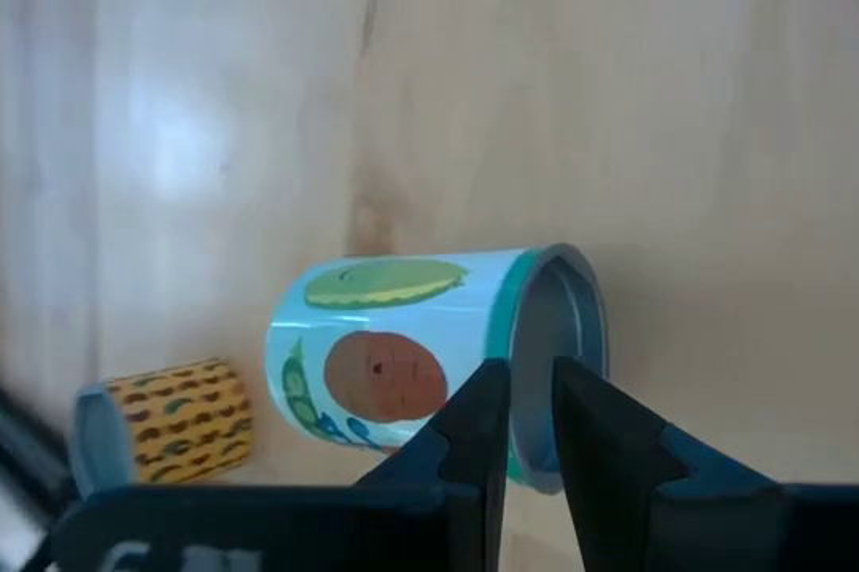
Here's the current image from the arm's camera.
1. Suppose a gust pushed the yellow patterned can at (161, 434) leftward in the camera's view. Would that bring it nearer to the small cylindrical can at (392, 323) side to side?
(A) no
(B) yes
A
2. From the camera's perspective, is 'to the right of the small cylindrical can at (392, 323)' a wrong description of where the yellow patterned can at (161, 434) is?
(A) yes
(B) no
A
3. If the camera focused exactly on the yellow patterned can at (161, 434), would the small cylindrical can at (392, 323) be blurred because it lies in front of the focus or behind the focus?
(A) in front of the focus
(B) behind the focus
A
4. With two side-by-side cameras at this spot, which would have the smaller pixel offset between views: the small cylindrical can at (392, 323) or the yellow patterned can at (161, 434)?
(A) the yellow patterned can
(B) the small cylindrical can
A
